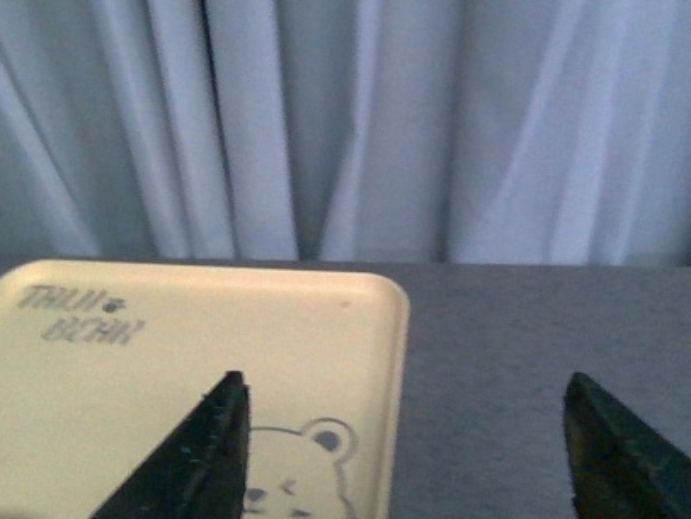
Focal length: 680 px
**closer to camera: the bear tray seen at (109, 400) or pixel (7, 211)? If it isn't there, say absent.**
the bear tray seen at (109, 400)

